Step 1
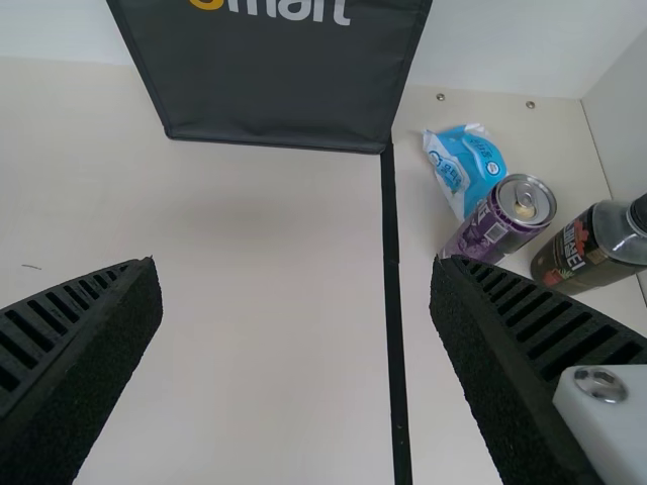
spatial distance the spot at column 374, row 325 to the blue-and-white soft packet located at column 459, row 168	22 centimeters
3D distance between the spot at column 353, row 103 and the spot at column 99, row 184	33 centimeters
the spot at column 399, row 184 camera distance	52 centimeters
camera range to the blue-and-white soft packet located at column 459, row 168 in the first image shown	48 centimeters
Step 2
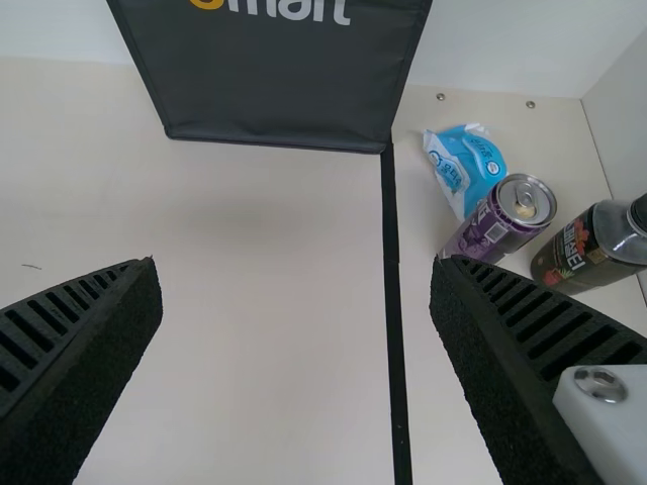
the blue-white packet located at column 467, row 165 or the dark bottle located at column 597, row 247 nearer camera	the dark bottle
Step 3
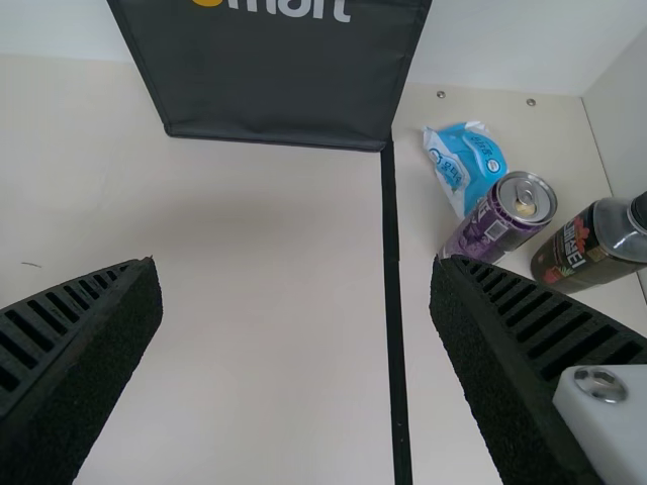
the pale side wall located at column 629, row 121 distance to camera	51 centimeters
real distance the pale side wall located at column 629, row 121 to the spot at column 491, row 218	33 centimeters
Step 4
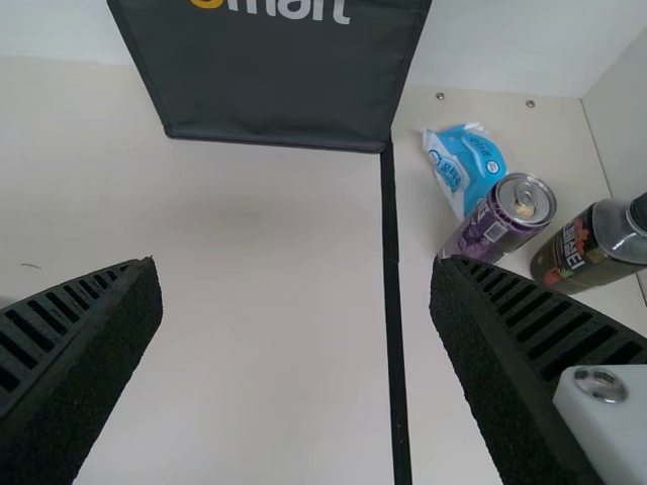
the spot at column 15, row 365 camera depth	7 centimeters
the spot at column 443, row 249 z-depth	47 centimeters
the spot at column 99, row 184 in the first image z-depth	49 centimeters
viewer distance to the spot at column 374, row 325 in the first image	44 centimeters
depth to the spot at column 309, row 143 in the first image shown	52 centimeters
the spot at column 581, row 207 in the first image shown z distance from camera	53 centimeters
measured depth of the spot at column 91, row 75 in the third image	56 centimeters
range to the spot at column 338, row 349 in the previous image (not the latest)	42 centimeters
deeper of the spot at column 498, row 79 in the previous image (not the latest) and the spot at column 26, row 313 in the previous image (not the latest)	the spot at column 498, row 79 in the previous image (not the latest)
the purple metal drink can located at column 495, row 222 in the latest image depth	35 centimeters
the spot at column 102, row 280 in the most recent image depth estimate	10 centimeters
